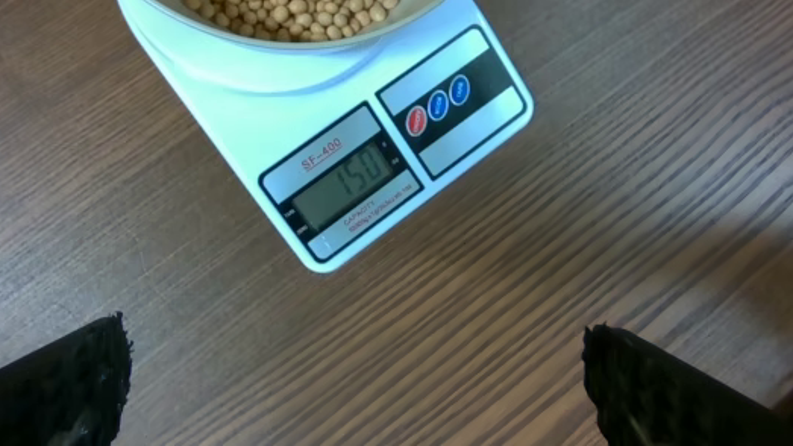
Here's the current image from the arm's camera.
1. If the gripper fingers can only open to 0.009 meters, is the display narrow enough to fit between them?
no
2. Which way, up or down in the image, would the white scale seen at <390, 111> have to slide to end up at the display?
down
